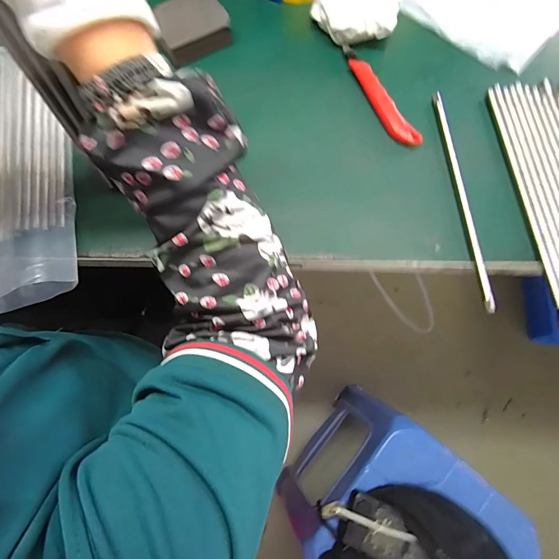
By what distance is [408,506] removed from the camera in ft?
1.693

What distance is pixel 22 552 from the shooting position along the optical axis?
4.83 inches

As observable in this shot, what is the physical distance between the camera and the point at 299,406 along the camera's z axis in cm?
99.6

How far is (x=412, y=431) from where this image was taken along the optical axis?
0.576 meters

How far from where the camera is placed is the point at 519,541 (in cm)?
51.1

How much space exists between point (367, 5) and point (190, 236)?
1.340 feet

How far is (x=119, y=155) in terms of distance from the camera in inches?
6.65

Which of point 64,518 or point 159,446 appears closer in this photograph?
point 64,518

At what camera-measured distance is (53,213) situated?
34.8 centimetres

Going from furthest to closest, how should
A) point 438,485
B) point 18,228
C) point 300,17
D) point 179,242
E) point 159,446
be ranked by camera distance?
point 438,485, point 300,17, point 18,228, point 179,242, point 159,446

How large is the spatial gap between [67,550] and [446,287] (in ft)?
3.455

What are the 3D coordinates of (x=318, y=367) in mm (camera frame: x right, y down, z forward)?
(116, 265, 1058)

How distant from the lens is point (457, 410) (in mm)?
959

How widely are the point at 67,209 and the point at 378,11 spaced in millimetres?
421

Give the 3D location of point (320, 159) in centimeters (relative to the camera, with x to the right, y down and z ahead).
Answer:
(4.5, -13.2, 38.7)

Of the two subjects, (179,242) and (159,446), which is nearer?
(159,446)

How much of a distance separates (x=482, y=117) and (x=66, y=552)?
490mm

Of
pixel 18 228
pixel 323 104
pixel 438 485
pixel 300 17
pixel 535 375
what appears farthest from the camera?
pixel 535 375

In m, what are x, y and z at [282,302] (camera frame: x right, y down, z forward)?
(0.002, 0.014, 0.213)

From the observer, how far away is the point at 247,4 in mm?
448

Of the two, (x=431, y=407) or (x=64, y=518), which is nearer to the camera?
(x=64, y=518)

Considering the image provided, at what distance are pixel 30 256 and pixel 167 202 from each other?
235 millimetres

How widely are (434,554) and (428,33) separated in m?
0.691
